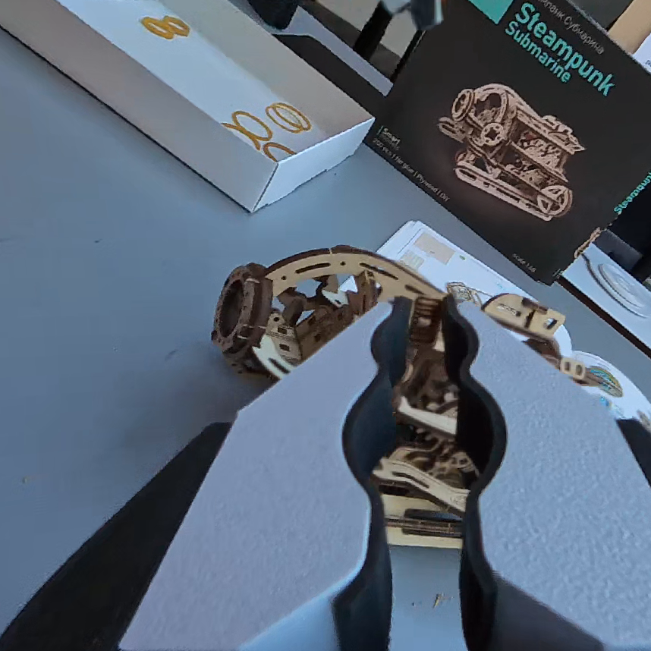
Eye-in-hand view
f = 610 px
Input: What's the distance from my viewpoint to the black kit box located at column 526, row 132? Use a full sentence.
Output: In camera coordinates, the black kit box located at column 526, row 132 has a depth of 17.6in.
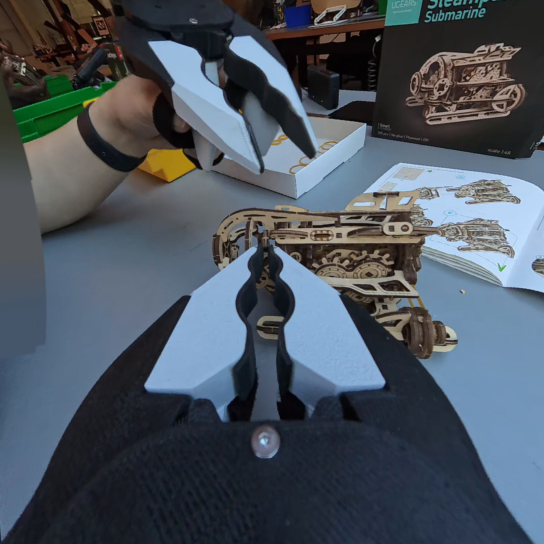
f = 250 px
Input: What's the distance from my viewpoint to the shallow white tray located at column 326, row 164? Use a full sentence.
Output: In camera coordinates, the shallow white tray located at column 326, row 164 has a depth of 12.8in.
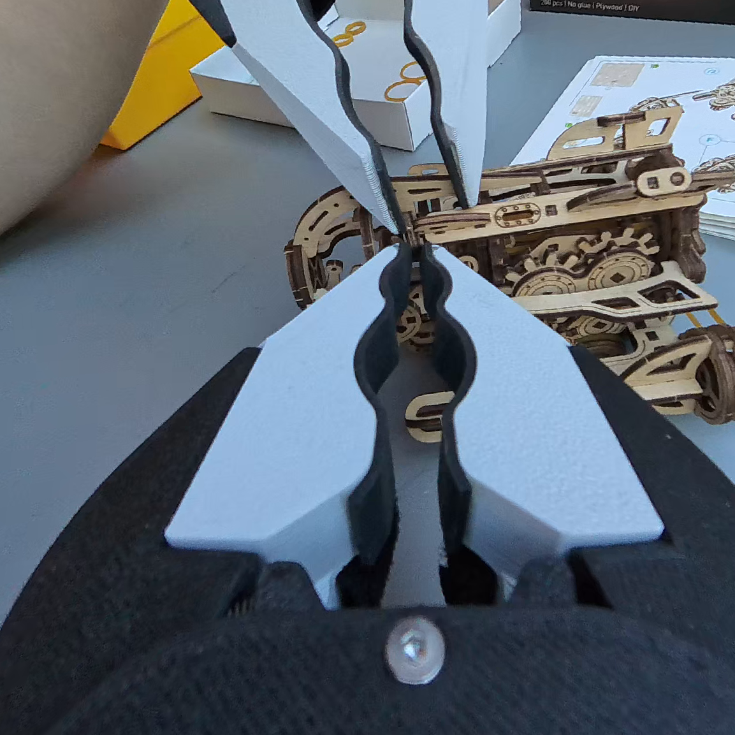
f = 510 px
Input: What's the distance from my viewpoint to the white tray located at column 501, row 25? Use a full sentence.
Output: In camera coordinates, the white tray located at column 501, row 25 has a depth of 12.7in.
